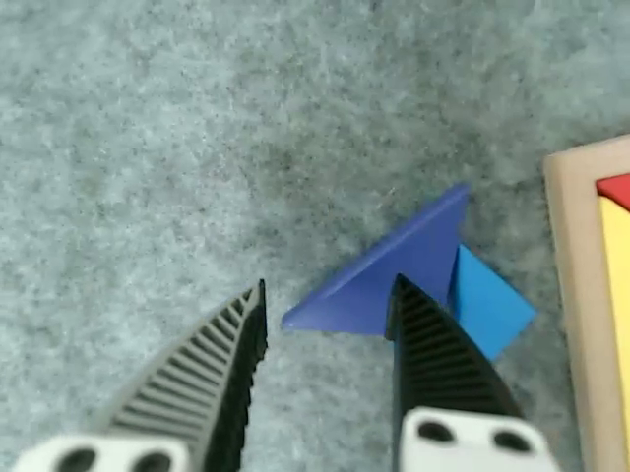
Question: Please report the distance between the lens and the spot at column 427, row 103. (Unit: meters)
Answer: ~0.123 m

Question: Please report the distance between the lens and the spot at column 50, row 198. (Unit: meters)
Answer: ~0.125 m

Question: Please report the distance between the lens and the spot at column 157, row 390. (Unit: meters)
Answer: ~0.084 m

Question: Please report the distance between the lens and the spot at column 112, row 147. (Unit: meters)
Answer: ~0.124 m

